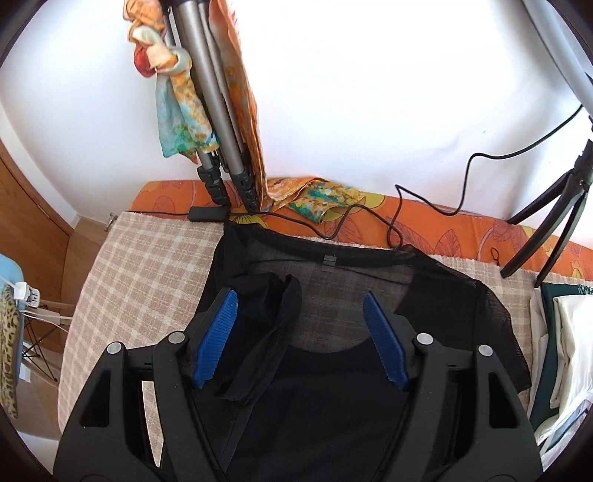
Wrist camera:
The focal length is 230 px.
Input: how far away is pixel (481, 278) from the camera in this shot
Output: 20.3 cm
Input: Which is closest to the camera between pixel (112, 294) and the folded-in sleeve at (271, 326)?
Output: The folded-in sleeve at (271, 326)
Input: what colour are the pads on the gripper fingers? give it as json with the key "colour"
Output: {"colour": "blue"}
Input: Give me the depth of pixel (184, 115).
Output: 16.7 cm
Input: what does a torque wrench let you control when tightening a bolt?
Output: how much torque is applied
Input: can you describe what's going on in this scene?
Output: a black garment with a sheer top part is laid out on a checked cloth, with one side folded inward and two dark gripper arms with blue pads reaching over it. behind it there's an orange patterned fabric, a black cable and some tripod legs against a white wall. more folded cloths are stacked at the right edge.
